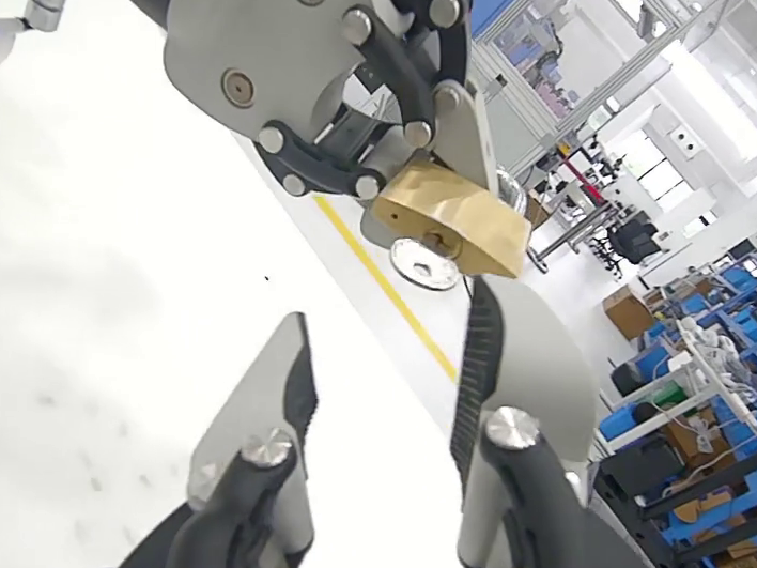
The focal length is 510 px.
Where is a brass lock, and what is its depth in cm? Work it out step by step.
Position in the image: (433, 206)
Edges: (390, 182), (523, 259)
Span in pixels = √((523 - 390)² + (259 - 182)²) = 154 px
Physical span ≈ 4.7 cm
Depth = focal length × physical span / span in pixels = 510 × 4.7 / 154 = 15.6 cm
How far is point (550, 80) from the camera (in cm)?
293.4
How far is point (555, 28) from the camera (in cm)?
292.9
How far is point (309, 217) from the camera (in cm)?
207.0
